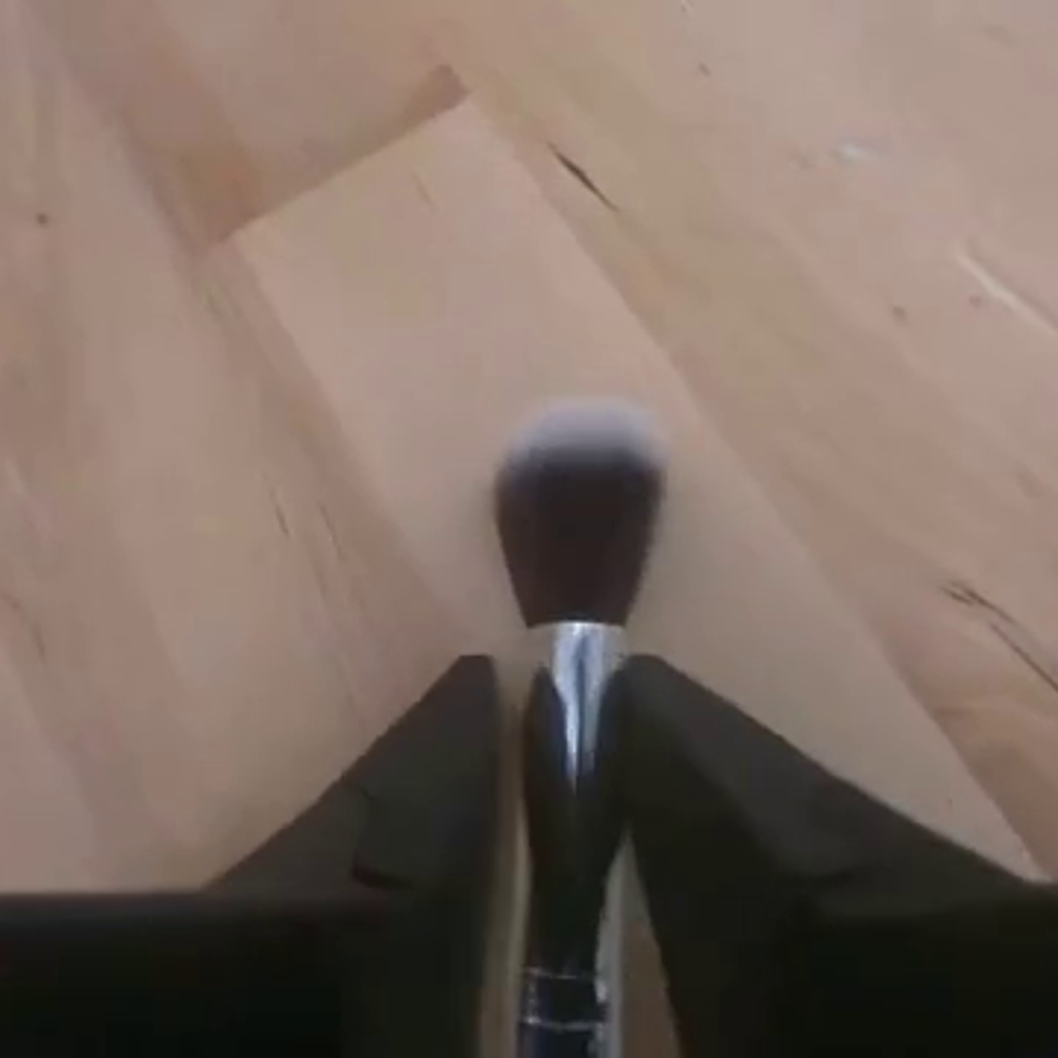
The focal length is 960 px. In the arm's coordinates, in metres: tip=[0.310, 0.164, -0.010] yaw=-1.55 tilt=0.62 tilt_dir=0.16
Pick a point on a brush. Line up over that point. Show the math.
Brush: at (577, 545)
Going straight down, the gripper lands at: (566, 696)
Offset right in the image: about 0.001 m
Offset up in the image: about 0.017 m
Image right, in the arm's axes = (cos(yaw), sin(yaw)) = (cos(-1.55), sin(-1.55)) = (0.021, -1.000)
Image up, in the arm's axes = (-sin(yaw), cos(yaw)) = (1.000, 0.021)
Move = offset right * image right + offset up * image up = 0.001 * (0.021, -1.000) + 0.017 * (1.000, 0.021) = (0.017, -0.001) m
Target = tip + move = (0.310, 0.164) + (0.017, -0.001) = (0.327, 0.163) m
Distance to move = sqrt(0.017^2 + (-0.001)^2) = 0.017 m
Lined up before moving (within 0.02 m)? 0.017 < 0.02, so yes
